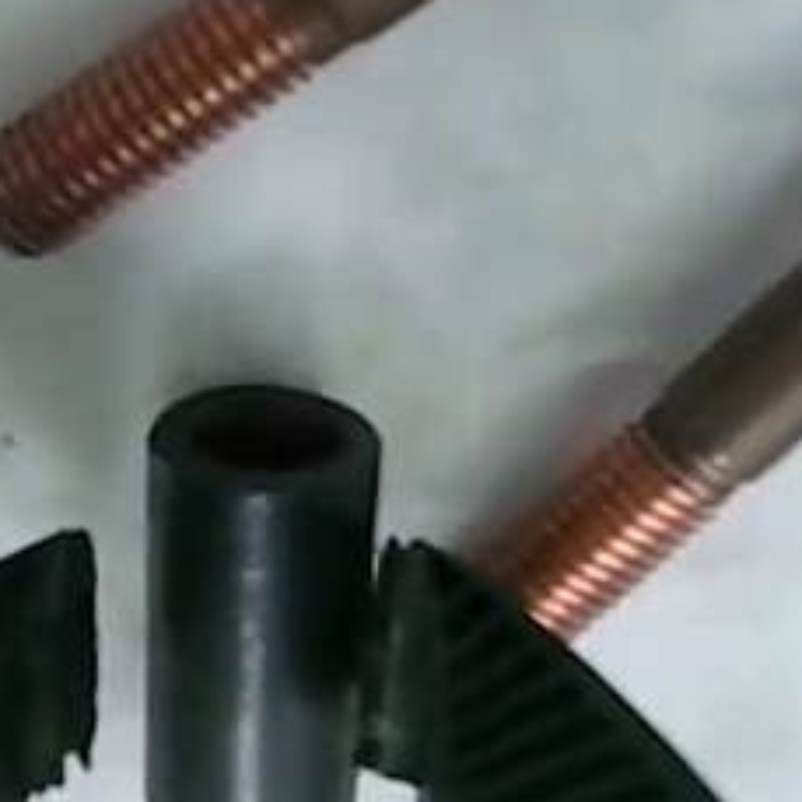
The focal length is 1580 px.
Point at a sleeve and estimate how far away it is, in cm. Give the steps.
Location: (260, 611)
Edge pixels: (149, 621), (370, 625)
Size in pixels = √((370 - 149)² + (625 - 621)²) = 221 px
Physical size ≈ 1.7 cm
Depth = focal length × physical size / size in pixels = 1580 × 1.7 / 221 = 12.2 cm
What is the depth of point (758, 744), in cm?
14.7
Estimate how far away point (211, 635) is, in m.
0.117
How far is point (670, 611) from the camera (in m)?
0.142
